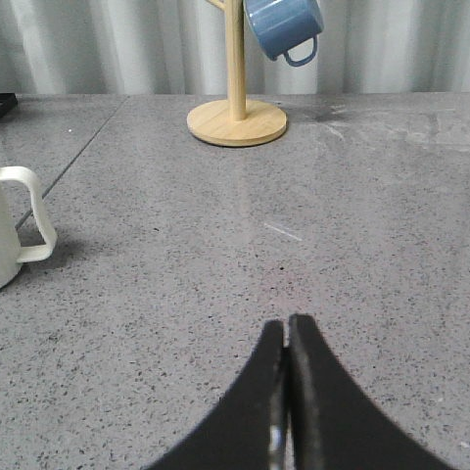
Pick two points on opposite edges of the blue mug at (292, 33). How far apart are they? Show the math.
Actual size ~ 7.1 cm
Endpoints: (255, 33), (318, 33)
Size in the image = 318 - 255 = 63 px
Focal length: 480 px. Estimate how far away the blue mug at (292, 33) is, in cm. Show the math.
Distance from the camera = focal length * actual size / size in the image = 480 * 7.1 / 63 = 54.1 cm
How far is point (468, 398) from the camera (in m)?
0.282
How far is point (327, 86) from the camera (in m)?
0.757
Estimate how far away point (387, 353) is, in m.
0.309
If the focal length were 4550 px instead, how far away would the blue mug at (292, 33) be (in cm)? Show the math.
Distance from the camera = focal length * actual size / size in the image = 4550 * 7.1 / 63 = 512.8 cm
